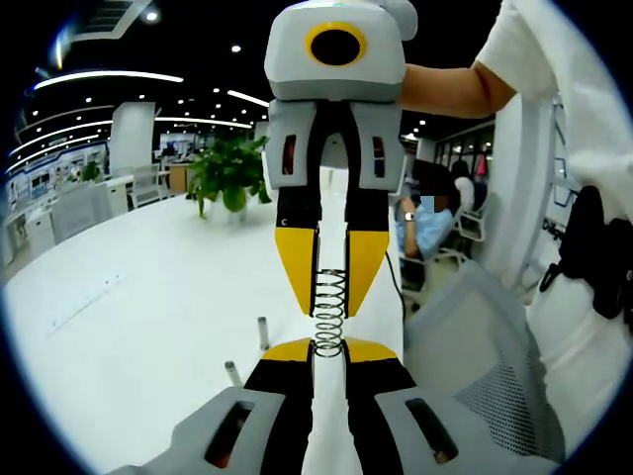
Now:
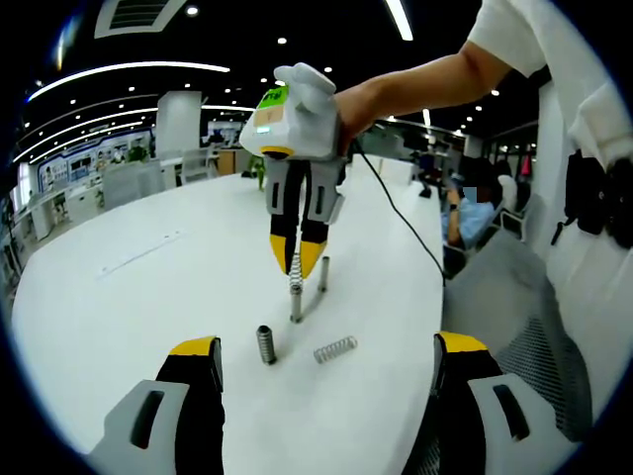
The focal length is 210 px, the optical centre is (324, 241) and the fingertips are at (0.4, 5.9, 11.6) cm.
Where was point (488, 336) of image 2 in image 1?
[450, 383]
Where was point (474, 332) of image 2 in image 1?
[435, 379]
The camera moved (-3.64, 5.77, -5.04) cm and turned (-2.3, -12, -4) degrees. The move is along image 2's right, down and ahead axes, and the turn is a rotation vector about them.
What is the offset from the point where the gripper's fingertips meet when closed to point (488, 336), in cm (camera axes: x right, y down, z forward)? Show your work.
Match in image 1: (450, 383)
Lens distortion: too large to triangulate
Estimated depth: about 19.3 cm
Right of the camera: about 21.8 cm
Down from the camera: about 12.7 cm
Offset = (right, down, depth) - fingertips = (21.8, 12.7, 19.3) - (0.4, 5.9, 11.6) = (21.4, 6.8, 7.7) cm
Would the fingertips close on that exact spot? no
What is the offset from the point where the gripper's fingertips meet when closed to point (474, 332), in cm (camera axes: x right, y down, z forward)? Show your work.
Match in image 1: (435, 379)
Lens distortion: too large to triangulate
Estimated depth: about 22.2 cm
Right of the camera: about 21.5 cm
Down from the camera: about 13.1 cm
Offset = (right, down, depth) - fingertips = (21.5, 13.1, 22.2) - (0.4, 5.9, 11.6) = (21.1, 7.2, 10.6) cm
Would the fingertips close on that exact spot? no
